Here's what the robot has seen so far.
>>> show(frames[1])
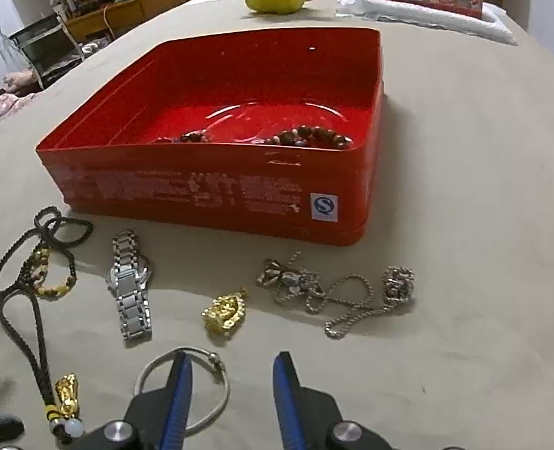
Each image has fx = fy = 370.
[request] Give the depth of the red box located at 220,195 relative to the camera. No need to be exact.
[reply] 218 mm
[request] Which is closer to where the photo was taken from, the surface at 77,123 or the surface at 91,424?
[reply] the surface at 91,424
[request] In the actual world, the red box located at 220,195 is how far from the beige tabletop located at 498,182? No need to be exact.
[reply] 212 mm
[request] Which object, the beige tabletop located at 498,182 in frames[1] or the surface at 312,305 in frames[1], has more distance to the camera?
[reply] the beige tabletop located at 498,182 in frames[1]
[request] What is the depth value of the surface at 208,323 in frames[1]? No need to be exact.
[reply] 187 mm
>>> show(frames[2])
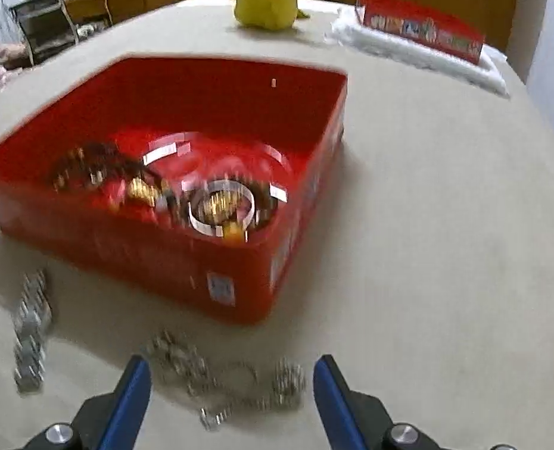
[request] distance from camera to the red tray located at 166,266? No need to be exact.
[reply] 185 mm
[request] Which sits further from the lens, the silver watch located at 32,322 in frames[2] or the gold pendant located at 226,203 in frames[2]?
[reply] the gold pendant
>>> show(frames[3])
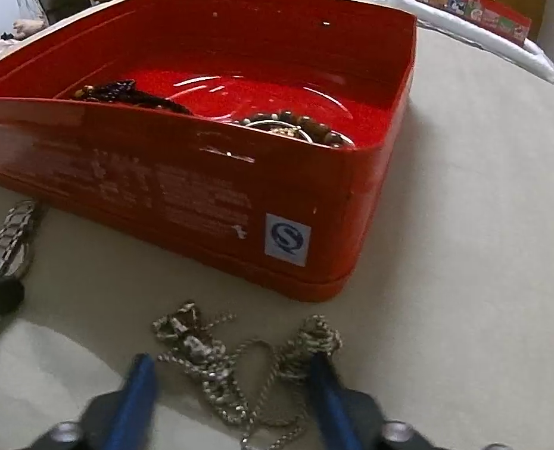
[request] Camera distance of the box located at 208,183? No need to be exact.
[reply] 114 mm
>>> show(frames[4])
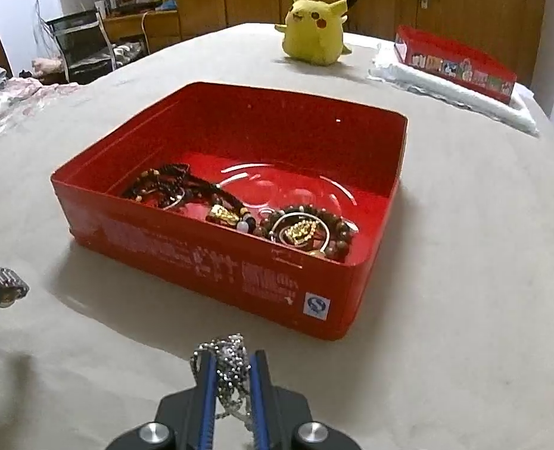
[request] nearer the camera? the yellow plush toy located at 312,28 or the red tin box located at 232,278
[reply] the red tin box
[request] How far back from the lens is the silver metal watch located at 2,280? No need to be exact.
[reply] 155 mm
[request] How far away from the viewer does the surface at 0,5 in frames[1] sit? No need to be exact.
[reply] 1959 mm
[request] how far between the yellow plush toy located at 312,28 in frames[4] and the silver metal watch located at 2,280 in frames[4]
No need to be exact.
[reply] 680 mm
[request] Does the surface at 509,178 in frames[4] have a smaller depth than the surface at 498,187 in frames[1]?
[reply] nope
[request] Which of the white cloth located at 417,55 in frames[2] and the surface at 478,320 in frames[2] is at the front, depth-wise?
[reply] the surface at 478,320 in frames[2]
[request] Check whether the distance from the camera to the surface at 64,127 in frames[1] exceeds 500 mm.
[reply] nope
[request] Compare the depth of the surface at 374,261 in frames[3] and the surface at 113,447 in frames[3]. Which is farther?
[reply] the surface at 374,261 in frames[3]
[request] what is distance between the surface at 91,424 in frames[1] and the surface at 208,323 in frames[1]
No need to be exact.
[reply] 84 mm
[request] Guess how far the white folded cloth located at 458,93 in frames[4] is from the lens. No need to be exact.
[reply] 597 mm
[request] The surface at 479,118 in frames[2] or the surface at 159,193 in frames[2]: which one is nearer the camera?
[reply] the surface at 159,193 in frames[2]
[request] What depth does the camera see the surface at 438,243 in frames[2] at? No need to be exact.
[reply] 257 mm
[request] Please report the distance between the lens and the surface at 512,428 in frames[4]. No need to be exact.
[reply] 171 mm
